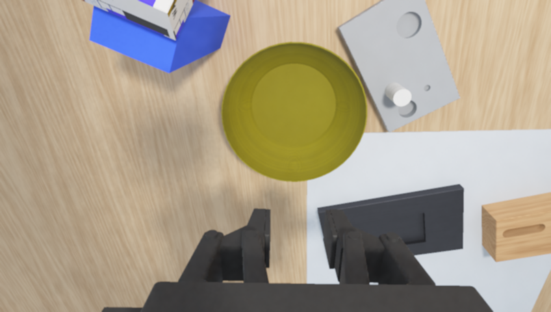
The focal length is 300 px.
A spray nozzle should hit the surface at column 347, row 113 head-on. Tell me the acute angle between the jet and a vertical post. 55 deg
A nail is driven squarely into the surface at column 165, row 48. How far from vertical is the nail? 0 deg
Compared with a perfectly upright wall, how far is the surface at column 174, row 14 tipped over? 0 deg
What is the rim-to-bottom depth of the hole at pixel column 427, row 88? 0.4 cm
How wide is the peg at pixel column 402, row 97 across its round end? 1.5 cm
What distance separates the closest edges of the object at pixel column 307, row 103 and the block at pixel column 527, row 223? 18.8 cm
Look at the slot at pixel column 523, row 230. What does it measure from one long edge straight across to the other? 1.2 cm
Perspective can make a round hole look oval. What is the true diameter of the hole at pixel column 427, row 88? 0.6 cm
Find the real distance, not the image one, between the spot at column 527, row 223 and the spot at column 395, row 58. 23.7 cm
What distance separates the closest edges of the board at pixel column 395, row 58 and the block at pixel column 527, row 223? 14.5 cm
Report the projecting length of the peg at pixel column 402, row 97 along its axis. 2.9 cm
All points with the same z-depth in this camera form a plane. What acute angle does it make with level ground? 26 deg
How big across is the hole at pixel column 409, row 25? 2.2 cm
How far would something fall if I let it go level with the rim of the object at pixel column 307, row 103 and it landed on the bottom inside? 3.9 cm
